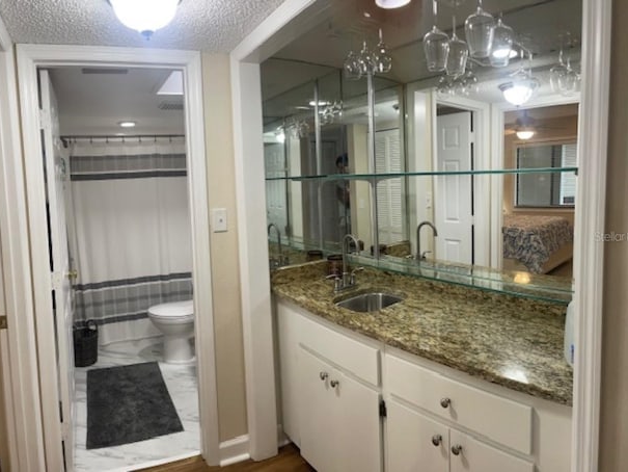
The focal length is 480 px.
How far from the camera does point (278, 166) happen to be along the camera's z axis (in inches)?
131

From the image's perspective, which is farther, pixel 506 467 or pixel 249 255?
pixel 249 255

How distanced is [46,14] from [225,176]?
981 mm

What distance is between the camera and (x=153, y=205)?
4571 millimetres

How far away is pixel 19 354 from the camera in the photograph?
2067mm

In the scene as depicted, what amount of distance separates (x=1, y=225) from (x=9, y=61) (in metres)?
0.67

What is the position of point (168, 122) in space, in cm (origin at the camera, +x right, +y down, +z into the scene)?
(-129, -101, 424)

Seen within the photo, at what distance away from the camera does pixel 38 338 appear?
2.12 metres

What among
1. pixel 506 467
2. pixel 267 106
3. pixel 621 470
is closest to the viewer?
pixel 621 470

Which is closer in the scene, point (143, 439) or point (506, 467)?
point (506, 467)

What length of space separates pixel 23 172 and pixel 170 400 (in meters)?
1.87

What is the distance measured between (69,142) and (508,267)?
151 inches

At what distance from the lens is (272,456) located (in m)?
2.51

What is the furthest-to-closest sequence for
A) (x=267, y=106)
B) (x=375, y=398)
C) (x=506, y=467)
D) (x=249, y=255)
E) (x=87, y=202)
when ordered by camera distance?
(x=87, y=202)
(x=267, y=106)
(x=249, y=255)
(x=375, y=398)
(x=506, y=467)

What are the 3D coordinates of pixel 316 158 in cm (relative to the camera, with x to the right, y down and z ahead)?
(1, -54, 330)

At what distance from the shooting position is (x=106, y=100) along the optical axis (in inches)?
132

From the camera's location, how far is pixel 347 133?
3266mm

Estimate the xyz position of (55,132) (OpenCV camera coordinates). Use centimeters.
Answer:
(-138, -55, 255)

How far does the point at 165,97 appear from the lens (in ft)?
10.8

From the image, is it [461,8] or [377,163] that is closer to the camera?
[461,8]

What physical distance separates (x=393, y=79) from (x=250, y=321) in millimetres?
1794

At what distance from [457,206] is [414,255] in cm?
36

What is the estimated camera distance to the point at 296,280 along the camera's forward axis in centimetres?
262
